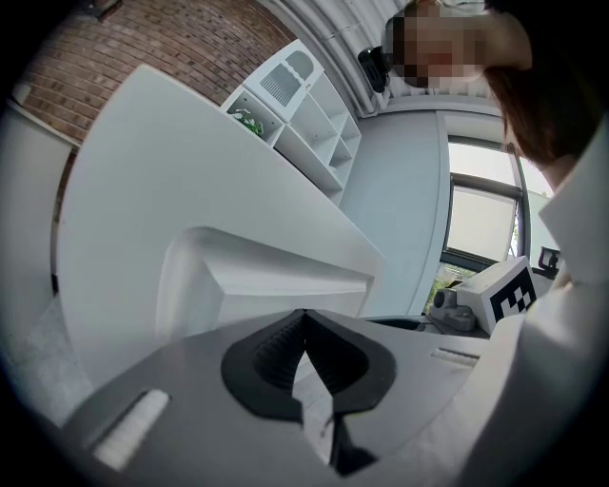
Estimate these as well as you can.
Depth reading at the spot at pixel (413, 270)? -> 97.0 cm.
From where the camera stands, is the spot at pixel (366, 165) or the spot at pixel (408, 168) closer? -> The spot at pixel (408, 168).
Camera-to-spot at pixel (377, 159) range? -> 138.5 cm.
